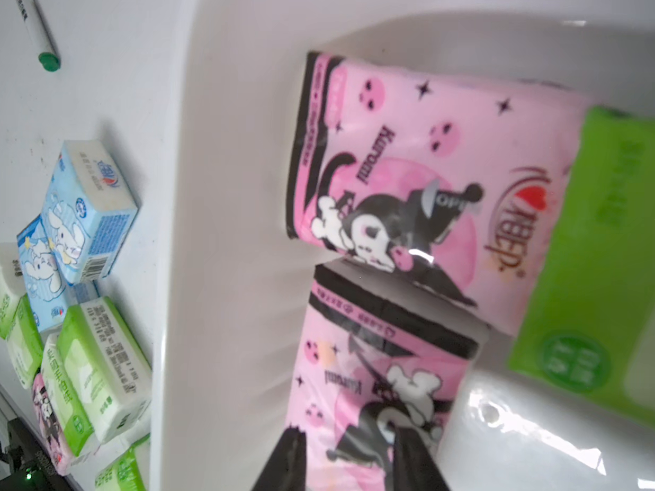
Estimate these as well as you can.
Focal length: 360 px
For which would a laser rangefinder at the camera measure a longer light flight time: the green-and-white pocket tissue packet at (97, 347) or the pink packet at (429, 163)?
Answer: the green-and-white pocket tissue packet
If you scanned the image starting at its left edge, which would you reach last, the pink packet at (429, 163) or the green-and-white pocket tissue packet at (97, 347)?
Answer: the pink packet
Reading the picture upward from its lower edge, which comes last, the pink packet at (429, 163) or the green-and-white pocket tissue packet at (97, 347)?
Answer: the pink packet
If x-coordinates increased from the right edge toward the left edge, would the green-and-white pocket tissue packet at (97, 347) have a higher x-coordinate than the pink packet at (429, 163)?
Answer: yes
